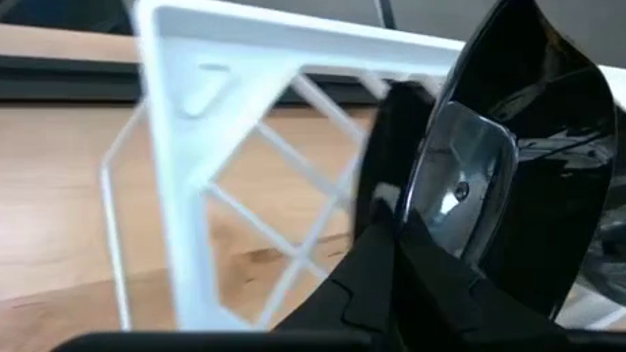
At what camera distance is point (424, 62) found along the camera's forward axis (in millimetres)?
183

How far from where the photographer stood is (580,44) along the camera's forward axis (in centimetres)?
257.5

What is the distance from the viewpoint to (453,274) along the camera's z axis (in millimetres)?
74

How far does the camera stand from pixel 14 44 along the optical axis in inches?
9.53

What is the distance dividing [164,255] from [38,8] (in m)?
0.492

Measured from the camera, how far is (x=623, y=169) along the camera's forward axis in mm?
209

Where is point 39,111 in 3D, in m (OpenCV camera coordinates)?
(-0.144, -0.034, 0.244)

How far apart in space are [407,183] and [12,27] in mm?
238

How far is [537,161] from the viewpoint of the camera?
140 mm

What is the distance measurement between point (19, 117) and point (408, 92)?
8.17 inches

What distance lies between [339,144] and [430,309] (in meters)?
0.280

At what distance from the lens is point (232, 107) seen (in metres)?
0.137

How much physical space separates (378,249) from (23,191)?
216 millimetres

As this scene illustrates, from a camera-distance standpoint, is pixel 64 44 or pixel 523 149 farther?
pixel 64 44

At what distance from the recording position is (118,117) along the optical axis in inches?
10.50

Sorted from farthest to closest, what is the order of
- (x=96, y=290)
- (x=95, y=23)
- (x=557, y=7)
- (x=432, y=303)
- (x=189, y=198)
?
(x=557, y=7) → (x=95, y=23) → (x=96, y=290) → (x=189, y=198) → (x=432, y=303)

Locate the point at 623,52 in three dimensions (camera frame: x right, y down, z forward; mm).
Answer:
(2190, -874, 2874)

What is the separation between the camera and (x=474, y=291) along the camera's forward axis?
0.068 meters

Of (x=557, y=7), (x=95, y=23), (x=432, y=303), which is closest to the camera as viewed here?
(x=432, y=303)

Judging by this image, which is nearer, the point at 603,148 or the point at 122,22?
the point at 603,148

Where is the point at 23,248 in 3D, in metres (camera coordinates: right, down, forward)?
(-0.143, 0.036, 0.231)

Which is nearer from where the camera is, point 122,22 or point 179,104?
point 179,104

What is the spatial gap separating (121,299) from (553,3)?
2977 millimetres
